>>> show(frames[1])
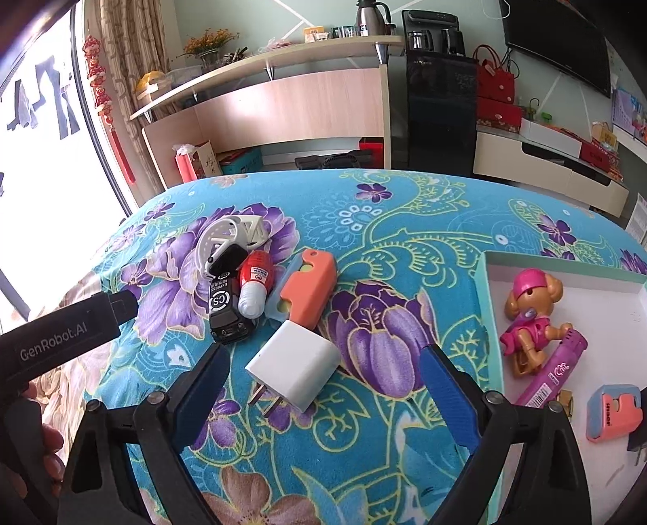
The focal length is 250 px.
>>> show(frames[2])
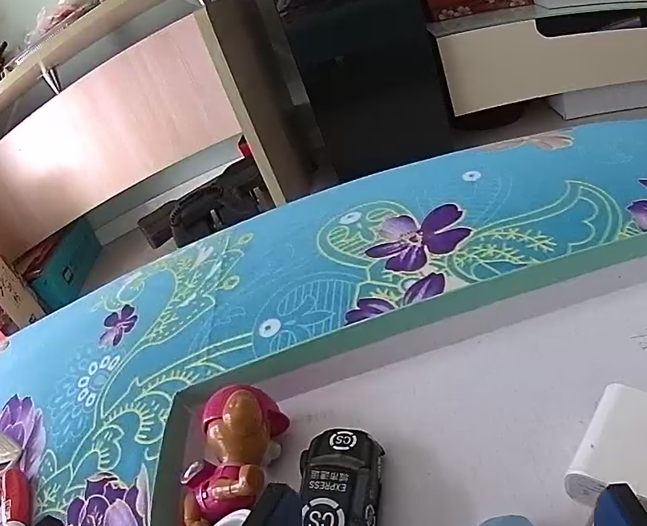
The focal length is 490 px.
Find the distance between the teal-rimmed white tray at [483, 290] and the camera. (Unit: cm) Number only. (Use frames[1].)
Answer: 14.8
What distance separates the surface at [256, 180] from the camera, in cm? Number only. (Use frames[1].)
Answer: 36.3
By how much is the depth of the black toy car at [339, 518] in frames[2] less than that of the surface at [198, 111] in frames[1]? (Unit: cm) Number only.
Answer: 103.5
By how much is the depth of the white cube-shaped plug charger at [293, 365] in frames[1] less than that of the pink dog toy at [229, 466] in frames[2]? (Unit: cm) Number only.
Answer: 7.2
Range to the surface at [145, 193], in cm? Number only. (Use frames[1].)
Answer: 114.3
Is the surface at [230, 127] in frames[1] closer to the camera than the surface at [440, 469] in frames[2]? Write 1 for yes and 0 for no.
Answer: 0
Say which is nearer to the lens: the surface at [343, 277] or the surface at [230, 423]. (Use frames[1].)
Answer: surface at [230, 423]
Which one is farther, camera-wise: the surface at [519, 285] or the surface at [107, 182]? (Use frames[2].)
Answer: surface at [107, 182]
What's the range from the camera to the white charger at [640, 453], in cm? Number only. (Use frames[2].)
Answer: 12.9
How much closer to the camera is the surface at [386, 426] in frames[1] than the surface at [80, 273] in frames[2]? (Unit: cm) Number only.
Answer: 150.8
